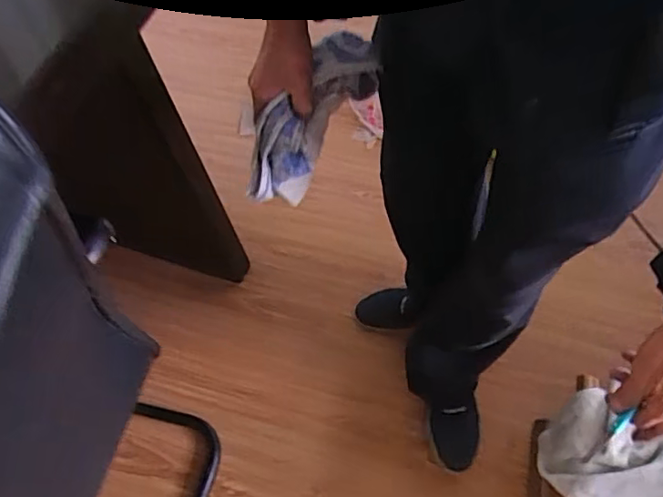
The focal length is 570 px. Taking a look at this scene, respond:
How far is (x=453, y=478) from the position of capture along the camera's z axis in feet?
3.627

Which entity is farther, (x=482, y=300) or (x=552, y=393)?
(x=552, y=393)

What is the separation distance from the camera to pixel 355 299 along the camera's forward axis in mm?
1333

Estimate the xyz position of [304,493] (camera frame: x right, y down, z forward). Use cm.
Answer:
(-5.2, 47.2, 110.4)

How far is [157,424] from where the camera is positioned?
117.1cm

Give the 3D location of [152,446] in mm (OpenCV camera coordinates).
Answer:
(-358, 397, 1150)

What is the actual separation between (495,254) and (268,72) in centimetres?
34.3

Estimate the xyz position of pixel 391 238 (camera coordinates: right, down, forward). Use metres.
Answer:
(0.145, -0.026, 1.399)

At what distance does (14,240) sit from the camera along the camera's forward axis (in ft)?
1.143

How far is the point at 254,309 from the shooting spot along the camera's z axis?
133.0cm

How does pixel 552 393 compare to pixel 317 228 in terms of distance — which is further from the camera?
pixel 317 228

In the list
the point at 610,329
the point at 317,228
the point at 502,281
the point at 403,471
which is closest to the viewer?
the point at 502,281

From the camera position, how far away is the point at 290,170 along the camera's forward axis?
2.186 feet

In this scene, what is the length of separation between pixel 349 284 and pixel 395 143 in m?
0.603

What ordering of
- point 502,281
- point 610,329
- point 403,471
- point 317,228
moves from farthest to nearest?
point 317,228
point 610,329
point 403,471
point 502,281

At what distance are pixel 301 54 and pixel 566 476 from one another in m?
0.702

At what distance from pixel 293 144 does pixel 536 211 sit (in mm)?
278

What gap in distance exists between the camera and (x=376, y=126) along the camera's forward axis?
157.0 centimetres

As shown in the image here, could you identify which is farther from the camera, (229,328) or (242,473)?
(229,328)

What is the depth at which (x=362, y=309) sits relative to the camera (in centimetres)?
129.7

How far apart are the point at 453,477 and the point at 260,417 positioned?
1.334 feet

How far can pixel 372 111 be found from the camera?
1.581 meters

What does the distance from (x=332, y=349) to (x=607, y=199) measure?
0.803m
